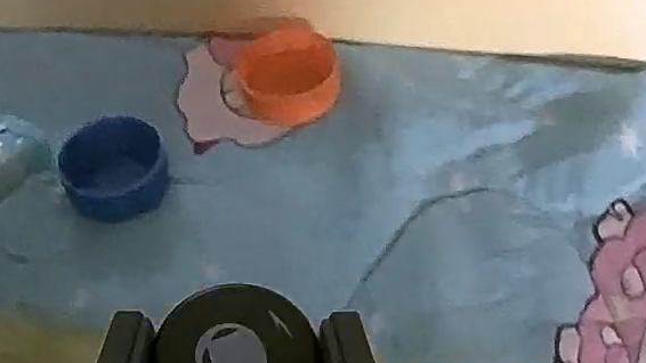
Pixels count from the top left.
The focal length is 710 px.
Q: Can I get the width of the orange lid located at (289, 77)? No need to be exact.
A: 3 centimetres.
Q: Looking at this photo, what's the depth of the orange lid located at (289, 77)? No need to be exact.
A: 21 centimetres.
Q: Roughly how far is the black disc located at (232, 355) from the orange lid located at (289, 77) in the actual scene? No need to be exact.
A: 11 centimetres.
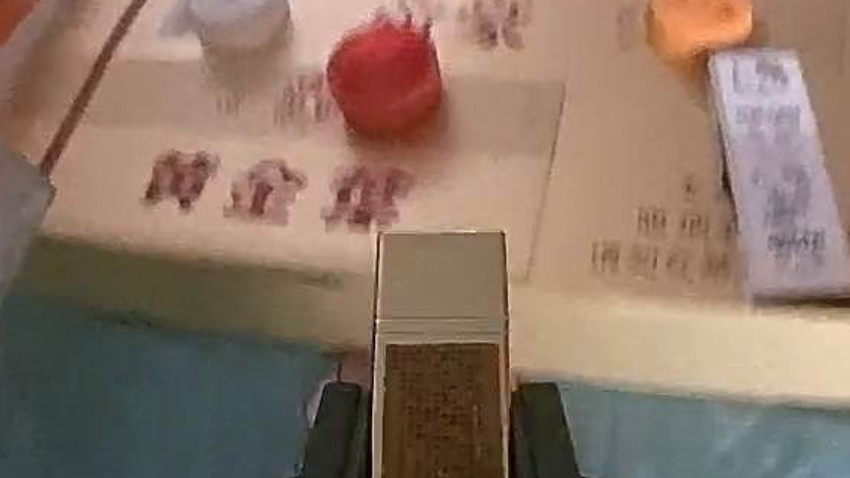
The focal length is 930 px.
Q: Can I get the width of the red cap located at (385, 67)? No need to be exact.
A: 3 centimetres.
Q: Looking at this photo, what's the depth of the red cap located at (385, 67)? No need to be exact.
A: 25 centimetres.
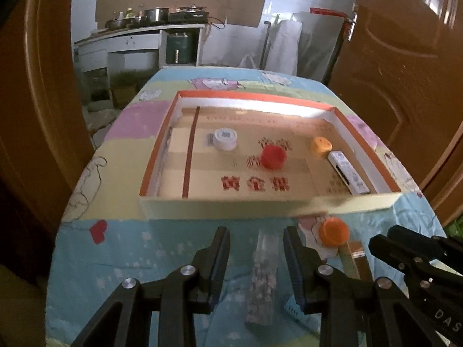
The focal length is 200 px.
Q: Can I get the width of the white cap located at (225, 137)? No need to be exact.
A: 3 centimetres.
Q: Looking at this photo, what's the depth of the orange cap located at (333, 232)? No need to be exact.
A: 18 centimetres.
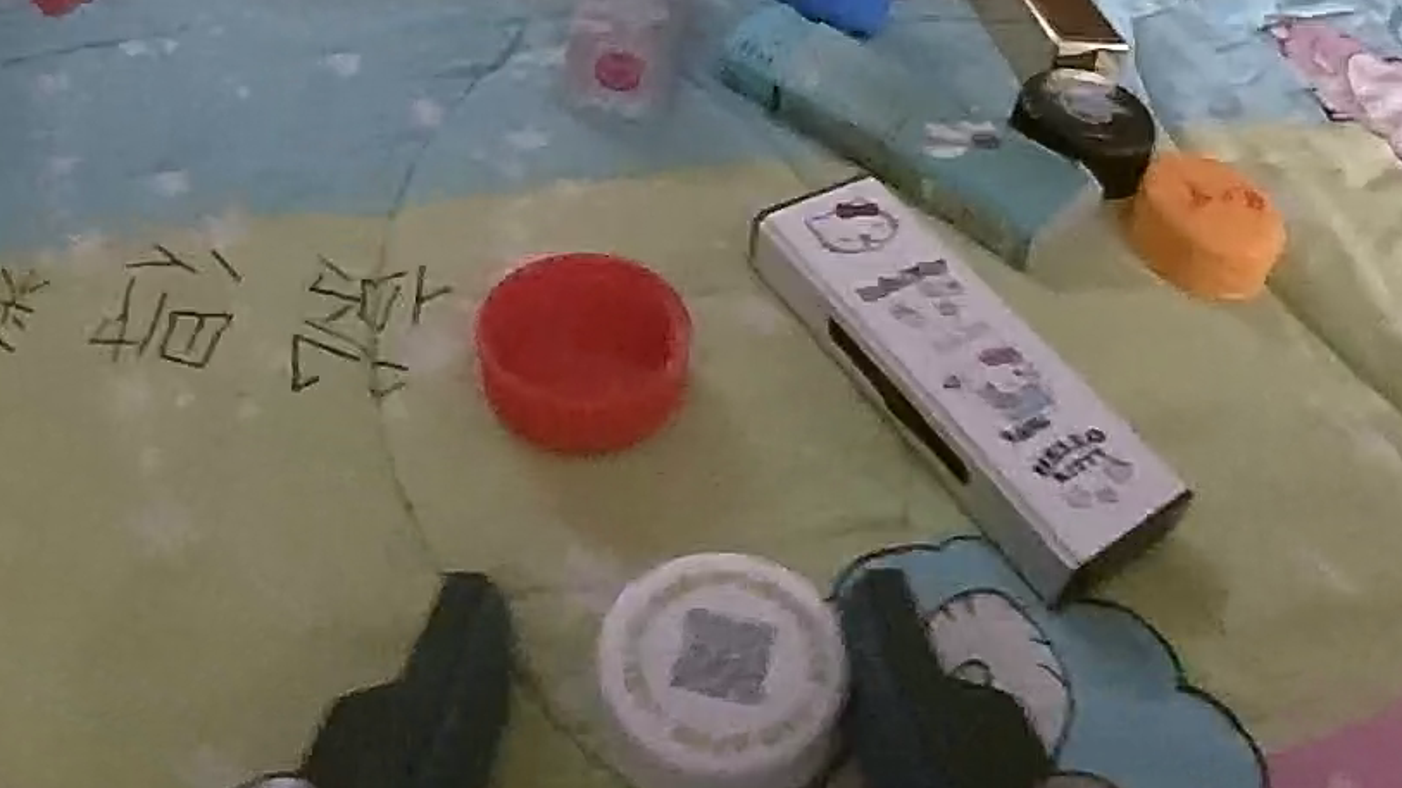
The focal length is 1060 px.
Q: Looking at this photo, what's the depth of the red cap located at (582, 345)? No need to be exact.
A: 15 centimetres.
